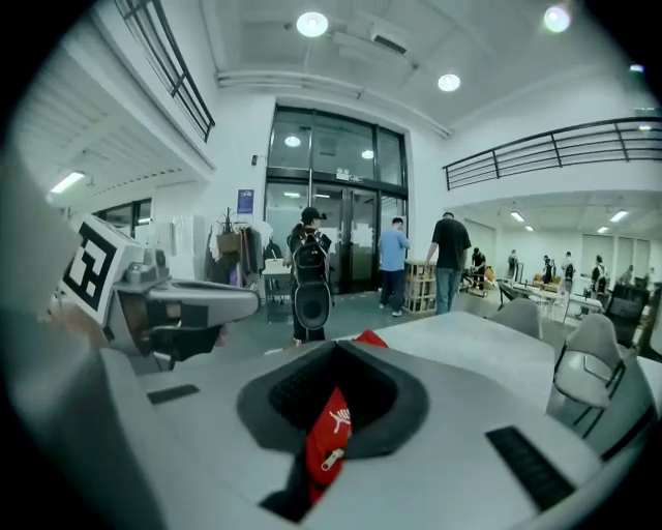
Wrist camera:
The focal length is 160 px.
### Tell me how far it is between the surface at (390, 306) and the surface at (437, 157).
13.8 feet

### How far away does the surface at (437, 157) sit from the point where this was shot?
11.2 feet

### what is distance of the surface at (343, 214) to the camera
10.6 feet

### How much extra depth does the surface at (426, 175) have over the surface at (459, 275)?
5.4 feet

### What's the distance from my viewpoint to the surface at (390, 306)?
9.0 feet

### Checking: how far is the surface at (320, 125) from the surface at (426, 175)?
9.4 feet

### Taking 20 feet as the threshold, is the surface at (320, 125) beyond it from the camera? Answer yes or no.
no

